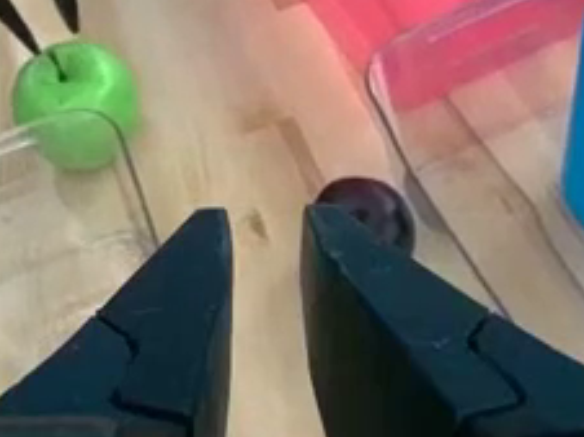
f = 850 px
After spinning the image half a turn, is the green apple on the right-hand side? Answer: Yes.
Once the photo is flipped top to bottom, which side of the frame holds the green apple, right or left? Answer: Left.
